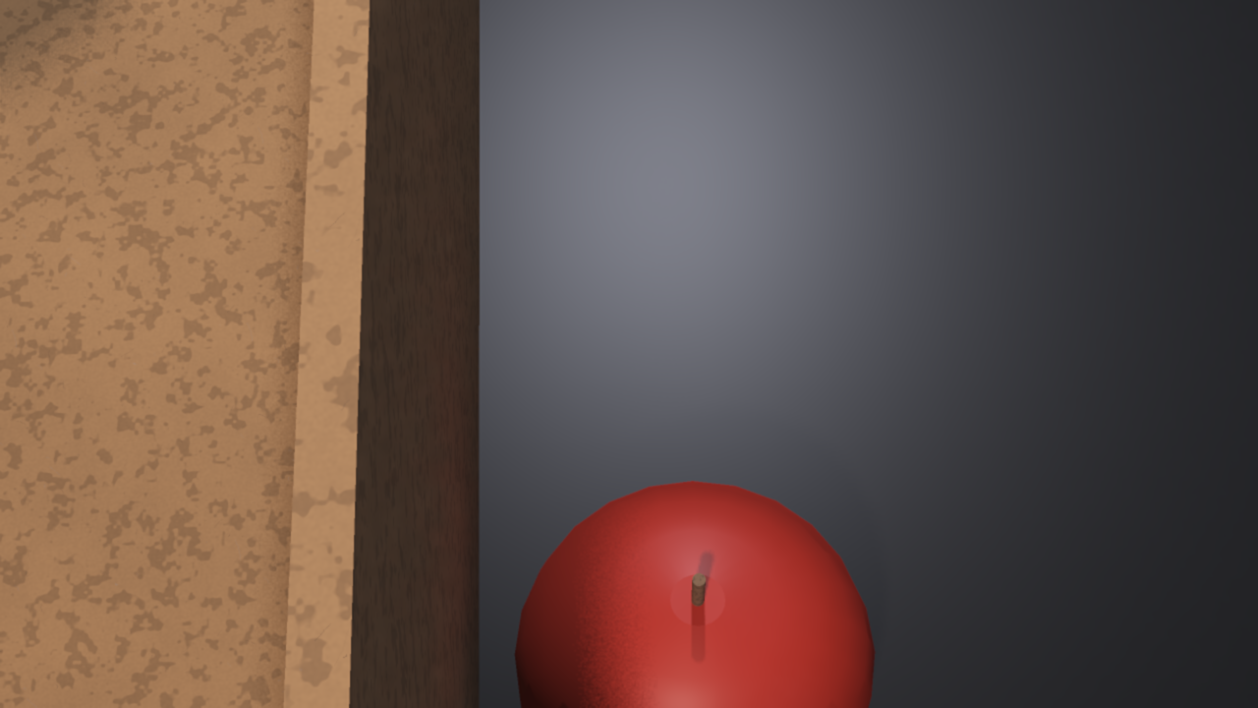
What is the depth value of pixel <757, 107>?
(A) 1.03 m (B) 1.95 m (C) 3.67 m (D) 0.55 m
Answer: (D) 0.55 m
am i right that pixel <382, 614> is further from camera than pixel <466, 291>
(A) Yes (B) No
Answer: (B) No
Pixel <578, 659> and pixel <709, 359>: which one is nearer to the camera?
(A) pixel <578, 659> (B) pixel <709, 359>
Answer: (A) pixel <578, 659>
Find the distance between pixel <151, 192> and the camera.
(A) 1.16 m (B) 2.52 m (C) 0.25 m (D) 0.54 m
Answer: (D) 0.54 m
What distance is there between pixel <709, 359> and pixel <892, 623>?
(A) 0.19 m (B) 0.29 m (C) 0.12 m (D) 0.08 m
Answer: (D) 0.08 m
